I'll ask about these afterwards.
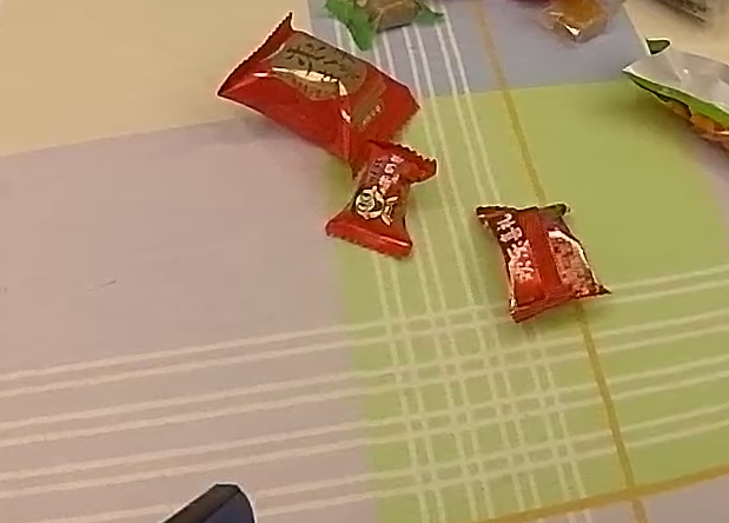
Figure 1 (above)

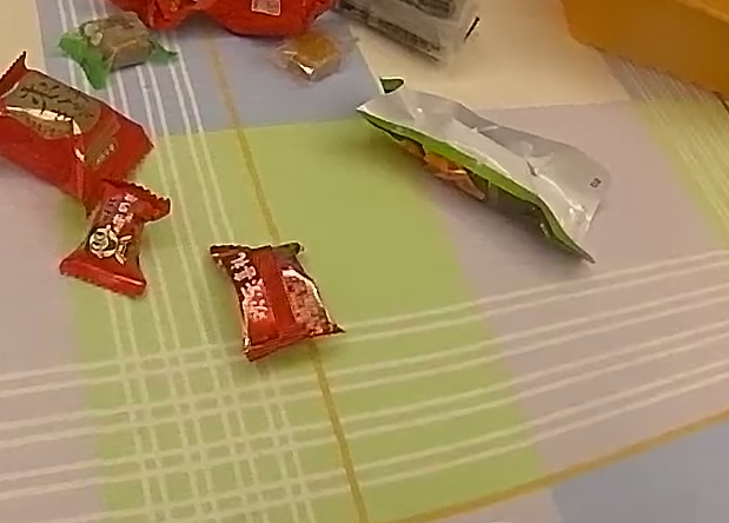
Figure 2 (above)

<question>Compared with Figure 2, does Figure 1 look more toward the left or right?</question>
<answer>Left.</answer>
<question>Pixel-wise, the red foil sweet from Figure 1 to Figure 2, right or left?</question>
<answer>Left.</answer>
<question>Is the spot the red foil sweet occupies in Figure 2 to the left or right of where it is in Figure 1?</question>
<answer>Left.</answer>
